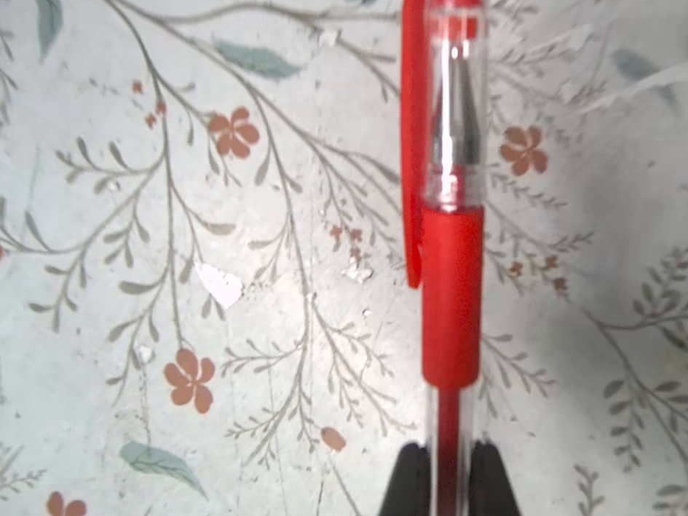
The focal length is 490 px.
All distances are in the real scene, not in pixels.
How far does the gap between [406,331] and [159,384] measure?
0.268 feet

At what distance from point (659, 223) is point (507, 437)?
0.073m

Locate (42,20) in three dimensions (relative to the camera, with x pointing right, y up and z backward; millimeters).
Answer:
(-92, 71, -173)

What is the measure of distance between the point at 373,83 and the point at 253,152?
4.2cm

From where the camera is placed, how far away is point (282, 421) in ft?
0.546

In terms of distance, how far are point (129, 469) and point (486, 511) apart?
14.2cm

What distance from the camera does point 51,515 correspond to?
0.197m

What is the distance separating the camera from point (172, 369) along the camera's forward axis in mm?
176

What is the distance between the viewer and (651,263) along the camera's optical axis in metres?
0.125

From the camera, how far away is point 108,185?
17.4 cm

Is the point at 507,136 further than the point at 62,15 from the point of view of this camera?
No

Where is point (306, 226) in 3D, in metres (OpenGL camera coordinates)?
(-0.010, 0.010, -0.155)

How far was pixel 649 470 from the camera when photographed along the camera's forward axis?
0.437ft

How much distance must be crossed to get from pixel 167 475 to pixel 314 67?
5.09 inches

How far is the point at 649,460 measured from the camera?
133 mm

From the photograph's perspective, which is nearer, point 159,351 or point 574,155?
point 574,155

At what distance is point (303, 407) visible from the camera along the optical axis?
16.3cm

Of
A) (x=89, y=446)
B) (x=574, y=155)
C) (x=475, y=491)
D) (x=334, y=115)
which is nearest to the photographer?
(x=475, y=491)

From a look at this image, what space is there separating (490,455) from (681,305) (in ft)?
0.259

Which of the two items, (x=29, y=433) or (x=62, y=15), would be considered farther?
(x=29, y=433)

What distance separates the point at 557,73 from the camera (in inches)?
4.94

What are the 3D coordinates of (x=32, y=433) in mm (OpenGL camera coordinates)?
(-97, -51, -195)

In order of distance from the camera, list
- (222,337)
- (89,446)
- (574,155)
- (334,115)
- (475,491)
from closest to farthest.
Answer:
(475,491) < (574,155) < (334,115) < (222,337) < (89,446)
